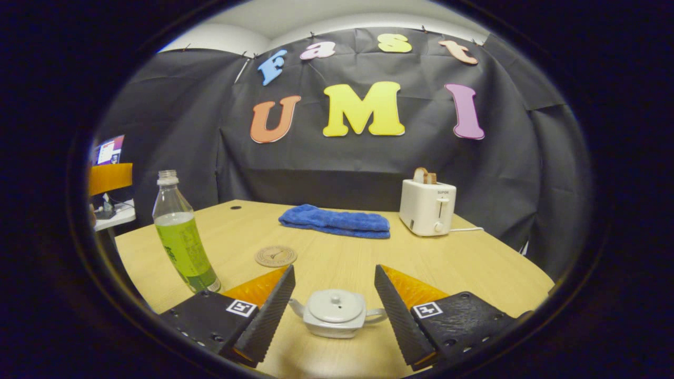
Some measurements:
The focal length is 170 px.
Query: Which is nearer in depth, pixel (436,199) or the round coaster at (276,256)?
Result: Looks like the round coaster at (276,256).
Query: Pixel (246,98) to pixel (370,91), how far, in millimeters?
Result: Estimated: 836 millimeters.
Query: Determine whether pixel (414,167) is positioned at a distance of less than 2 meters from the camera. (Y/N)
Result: Y
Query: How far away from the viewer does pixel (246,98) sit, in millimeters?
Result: Close to 854 millimeters.
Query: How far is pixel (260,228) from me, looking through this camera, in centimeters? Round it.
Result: About 48 centimeters.
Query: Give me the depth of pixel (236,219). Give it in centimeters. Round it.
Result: Close to 54 centimeters.
